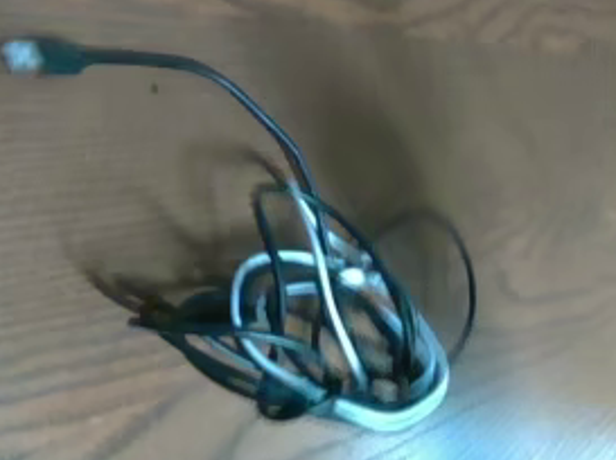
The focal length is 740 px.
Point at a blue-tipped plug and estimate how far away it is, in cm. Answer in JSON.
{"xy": [39, 55], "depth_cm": 29.8}
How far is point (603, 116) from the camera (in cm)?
78.6
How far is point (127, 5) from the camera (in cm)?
33.2
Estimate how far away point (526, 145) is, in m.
0.64
